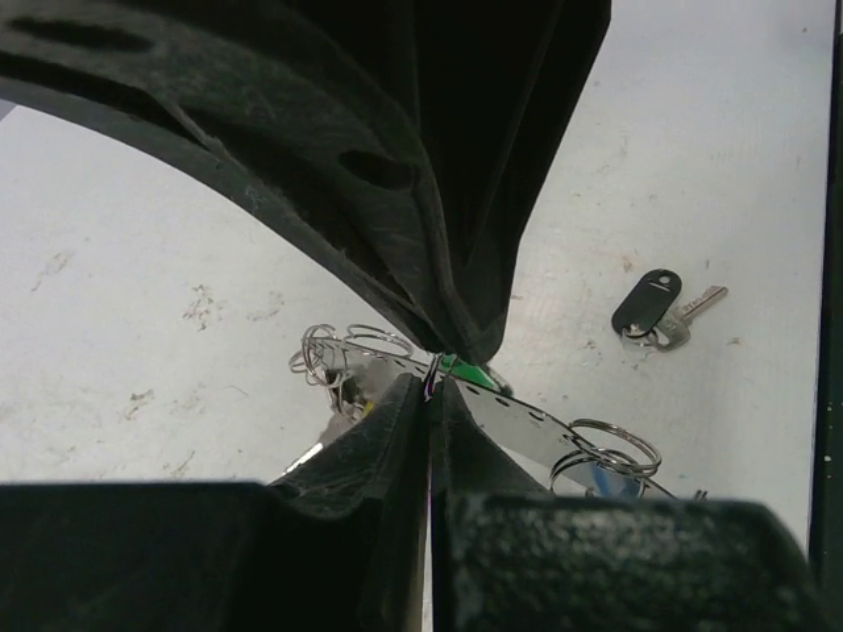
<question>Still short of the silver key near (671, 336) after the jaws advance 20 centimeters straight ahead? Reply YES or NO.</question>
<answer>NO.</answer>
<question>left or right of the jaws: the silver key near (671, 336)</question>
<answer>For the silver key near (671, 336), it's right.</answer>
